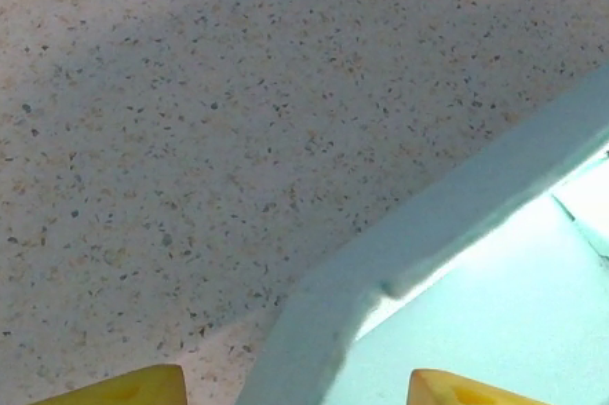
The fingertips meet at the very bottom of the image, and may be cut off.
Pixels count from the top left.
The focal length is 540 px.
[request] What's the distance between the gripper's fingertips and the box seen at (539, 277) (mm)?
[reply] 173
